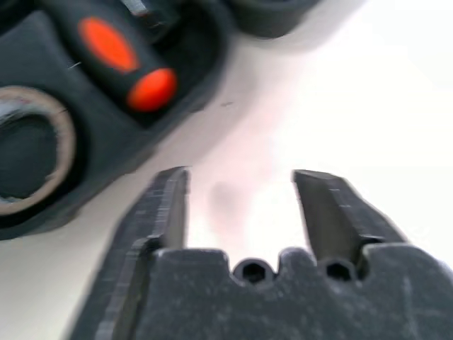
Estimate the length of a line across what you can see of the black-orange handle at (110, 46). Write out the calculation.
True size ≈ 3.1 cm
Edges: (83, 67), (135, 28)
Size in the image = √((135 − 83)² + (67 − 28)²) = 65 px
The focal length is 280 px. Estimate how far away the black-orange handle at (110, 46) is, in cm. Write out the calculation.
Depth = focal length × true size ÷ size in the image = 280 × 3.1 ÷ 65 = 13.4 cm
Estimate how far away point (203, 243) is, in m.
0.134
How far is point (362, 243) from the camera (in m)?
0.065
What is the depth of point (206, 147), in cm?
14.4
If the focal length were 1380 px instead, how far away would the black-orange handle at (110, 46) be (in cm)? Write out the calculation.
Depth = focal length × true size ÷ size in the image = 1380 × 3.1 ÷ 65 = 65.8 cm
